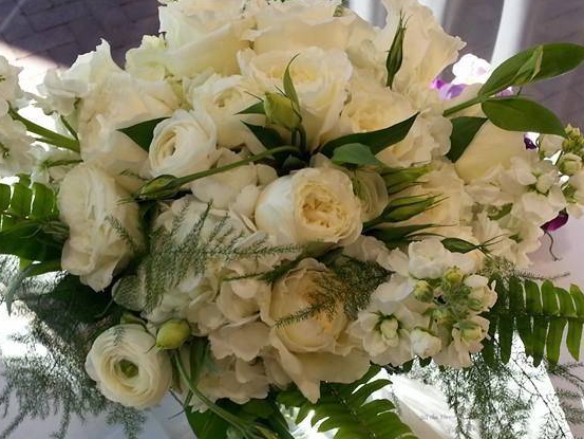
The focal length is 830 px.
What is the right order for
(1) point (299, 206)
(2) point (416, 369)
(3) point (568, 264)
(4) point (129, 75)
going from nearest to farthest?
(1) point (299, 206) → (4) point (129, 75) → (2) point (416, 369) → (3) point (568, 264)

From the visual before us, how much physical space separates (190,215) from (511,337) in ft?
0.99

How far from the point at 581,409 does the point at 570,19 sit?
1.13 meters

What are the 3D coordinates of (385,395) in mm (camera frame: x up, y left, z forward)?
(-199, -106, 929)

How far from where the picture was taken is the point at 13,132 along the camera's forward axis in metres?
0.69

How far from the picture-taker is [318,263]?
2.14ft

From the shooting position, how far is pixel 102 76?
2.34 feet

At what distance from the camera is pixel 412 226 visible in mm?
669

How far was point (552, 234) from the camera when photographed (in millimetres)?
1145

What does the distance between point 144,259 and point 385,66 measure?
0.26m

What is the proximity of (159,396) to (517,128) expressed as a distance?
0.37 m

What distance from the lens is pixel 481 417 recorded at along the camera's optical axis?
76cm

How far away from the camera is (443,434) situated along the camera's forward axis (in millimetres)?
899

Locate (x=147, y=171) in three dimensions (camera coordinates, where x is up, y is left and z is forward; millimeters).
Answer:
(38, 116, 676)

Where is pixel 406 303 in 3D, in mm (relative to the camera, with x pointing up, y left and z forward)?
(-61, -83, 601)

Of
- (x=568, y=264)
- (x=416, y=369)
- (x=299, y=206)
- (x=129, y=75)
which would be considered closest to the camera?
(x=299, y=206)

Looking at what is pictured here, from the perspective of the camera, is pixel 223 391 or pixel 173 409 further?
pixel 173 409

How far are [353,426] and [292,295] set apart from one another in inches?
5.3

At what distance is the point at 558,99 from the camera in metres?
1.99

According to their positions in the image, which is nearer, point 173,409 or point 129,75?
point 129,75

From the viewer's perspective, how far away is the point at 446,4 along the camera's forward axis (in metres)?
1.71

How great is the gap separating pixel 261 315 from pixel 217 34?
0.23 meters

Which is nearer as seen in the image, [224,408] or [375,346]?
[375,346]
